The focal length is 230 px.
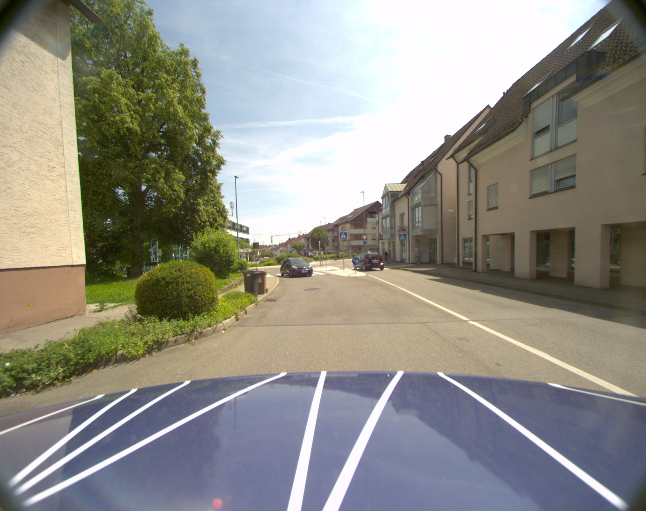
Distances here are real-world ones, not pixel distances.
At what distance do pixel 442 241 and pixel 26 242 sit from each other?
24.4 meters

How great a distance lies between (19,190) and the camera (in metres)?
4.37

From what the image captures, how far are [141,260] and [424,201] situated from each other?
23.2m

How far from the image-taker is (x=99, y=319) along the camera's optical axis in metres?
5.56

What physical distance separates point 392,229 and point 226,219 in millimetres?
20075

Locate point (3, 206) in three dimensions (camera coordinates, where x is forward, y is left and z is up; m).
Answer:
(4.16, 5.88, 0.95)

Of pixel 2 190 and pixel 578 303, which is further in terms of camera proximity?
pixel 578 303

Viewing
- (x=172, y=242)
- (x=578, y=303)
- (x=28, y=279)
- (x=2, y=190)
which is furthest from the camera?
(x=172, y=242)

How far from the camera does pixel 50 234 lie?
190 inches

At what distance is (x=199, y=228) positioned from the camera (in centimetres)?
1525

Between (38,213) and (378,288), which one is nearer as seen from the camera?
(38,213)

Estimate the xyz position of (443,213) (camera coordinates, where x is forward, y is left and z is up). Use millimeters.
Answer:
(21670, -11390, 4252)

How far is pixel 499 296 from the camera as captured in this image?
7314 mm

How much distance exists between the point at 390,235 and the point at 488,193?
16191mm

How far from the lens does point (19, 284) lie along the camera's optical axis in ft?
14.3

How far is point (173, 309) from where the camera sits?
4286 millimetres

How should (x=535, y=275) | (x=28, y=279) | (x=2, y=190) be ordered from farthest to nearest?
(x=535, y=275), (x=28, y=279), (x=2, y=190)

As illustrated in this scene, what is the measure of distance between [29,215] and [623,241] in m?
17.5

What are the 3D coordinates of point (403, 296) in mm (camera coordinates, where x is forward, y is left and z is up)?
(7963, -2773, -1359)

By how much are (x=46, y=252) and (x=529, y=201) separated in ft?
53.6

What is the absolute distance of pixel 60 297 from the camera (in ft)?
16.3

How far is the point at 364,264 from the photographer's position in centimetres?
1929

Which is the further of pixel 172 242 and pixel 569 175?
pixel 172 242
